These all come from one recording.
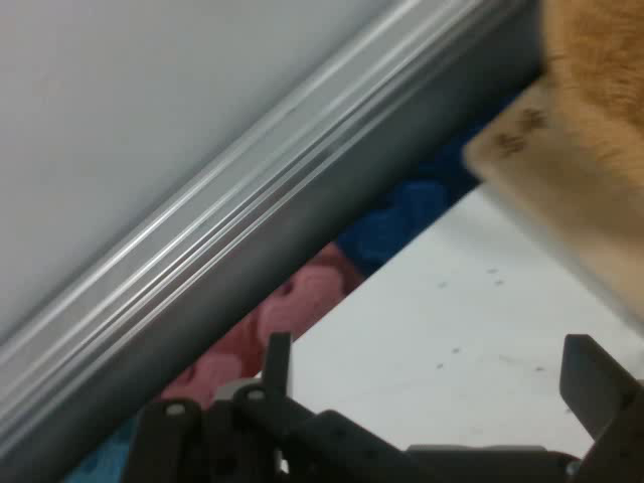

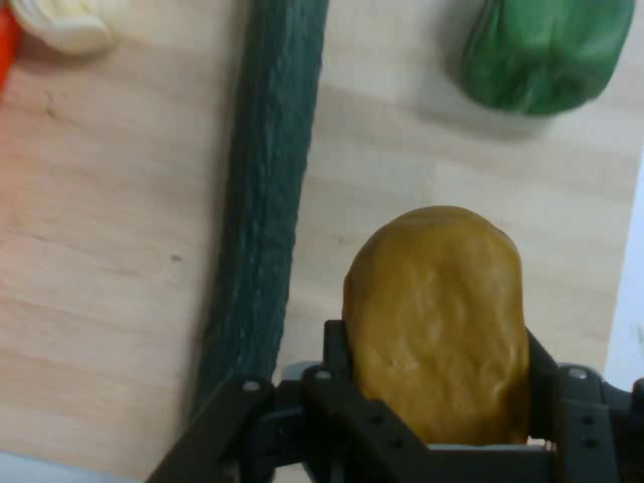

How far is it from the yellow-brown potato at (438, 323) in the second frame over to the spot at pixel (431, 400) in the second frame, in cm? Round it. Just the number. 2
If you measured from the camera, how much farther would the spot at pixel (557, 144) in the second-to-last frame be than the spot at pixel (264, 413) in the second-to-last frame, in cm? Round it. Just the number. 29
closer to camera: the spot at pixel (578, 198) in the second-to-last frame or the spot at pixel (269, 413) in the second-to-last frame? spot at pixel (269, 413) in the second-to-last frame
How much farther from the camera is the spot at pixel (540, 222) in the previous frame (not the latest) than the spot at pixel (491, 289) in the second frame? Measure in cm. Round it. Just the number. 26
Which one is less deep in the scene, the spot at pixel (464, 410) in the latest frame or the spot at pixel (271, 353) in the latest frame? spot at pixel (464, 410) in the latest frame
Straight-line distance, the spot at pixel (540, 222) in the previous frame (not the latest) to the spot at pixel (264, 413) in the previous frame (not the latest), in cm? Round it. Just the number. 33
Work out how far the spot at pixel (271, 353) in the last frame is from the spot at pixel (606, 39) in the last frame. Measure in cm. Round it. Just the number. 19
